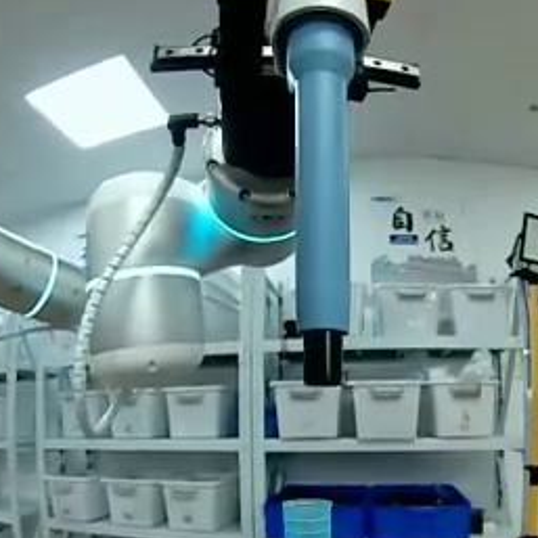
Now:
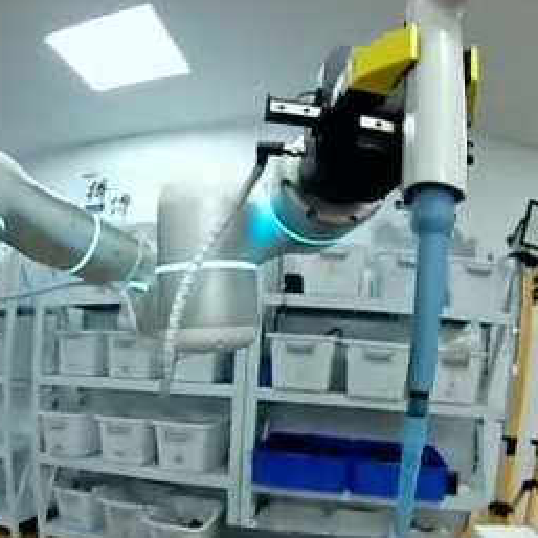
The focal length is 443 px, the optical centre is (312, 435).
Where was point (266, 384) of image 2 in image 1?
[273, 435]
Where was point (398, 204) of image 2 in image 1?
[393, 238]
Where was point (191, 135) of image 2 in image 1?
hidden
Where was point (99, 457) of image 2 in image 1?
[108, 520]
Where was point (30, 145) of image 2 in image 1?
[19, 207]
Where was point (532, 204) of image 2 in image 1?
[527, 217]
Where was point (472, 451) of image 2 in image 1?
[494, 485]
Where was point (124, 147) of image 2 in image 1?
hidden
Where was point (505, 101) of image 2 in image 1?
[490, 119]
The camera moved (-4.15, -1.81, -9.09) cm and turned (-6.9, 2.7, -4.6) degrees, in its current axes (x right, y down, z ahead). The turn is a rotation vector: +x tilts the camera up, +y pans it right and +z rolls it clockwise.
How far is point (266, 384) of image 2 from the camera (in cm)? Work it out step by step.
In image 1: (273, 435)
Lens distortion: small
Corrected for the turn = (273, 435) rotated by (6.9, -2.7, 4.6) degrees = (254, 377)
Shift in x = 254 - 266 = -12 px
Pixels from centre = 254 - 312 = -58 px
Depth = (focal length × move right - pixels from centre × move ahead) / shift = (443 × (-4.15) - (-58) × (-9.09)) / (-12) = (-1838.45 - 527.22) / (-12) = -2365.67 / (-12) = 197.1 cm
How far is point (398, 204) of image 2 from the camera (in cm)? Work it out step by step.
In image 1: (393, 238)
Lens distortion: too large to triangulate
Depth ≈ 223.7 cm
